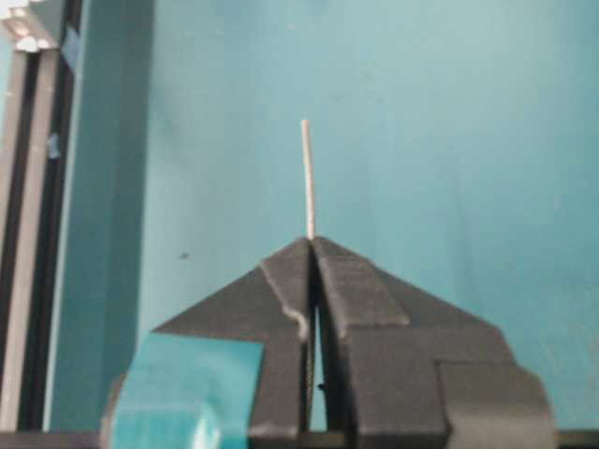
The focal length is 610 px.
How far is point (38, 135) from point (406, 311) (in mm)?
194

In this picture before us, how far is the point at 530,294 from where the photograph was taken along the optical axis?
248 millimetres

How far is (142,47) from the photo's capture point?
289 millimetres

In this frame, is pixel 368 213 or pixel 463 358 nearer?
pixel 463 358

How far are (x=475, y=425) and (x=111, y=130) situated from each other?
245 millimetres

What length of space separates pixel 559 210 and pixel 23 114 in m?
0.22

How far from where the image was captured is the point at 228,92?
0.28 meters

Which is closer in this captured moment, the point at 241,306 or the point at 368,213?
the point at 241,306

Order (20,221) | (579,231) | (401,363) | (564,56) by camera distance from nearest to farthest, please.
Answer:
(401,363), (20,221), (579,231), (564,56)

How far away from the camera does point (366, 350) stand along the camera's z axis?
7.8 centimetres

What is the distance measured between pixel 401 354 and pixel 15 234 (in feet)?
0.64

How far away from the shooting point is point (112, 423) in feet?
0.21

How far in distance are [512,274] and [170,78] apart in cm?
17.6

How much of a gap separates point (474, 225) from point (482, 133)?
4.4cm

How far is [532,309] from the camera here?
9.69 inches

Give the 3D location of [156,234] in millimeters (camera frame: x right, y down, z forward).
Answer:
(-60, 0, 262)

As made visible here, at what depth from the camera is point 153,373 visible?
7.0 centimetres

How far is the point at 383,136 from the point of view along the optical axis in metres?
0.27

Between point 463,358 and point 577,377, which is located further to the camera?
point 577,377

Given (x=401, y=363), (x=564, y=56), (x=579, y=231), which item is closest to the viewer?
(x=401, y=363)

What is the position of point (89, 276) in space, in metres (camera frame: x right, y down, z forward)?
(-0.087, 0.018, 0.257)

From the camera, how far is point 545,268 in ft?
0.82

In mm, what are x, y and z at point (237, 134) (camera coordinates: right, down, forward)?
(-27, -45, 275)
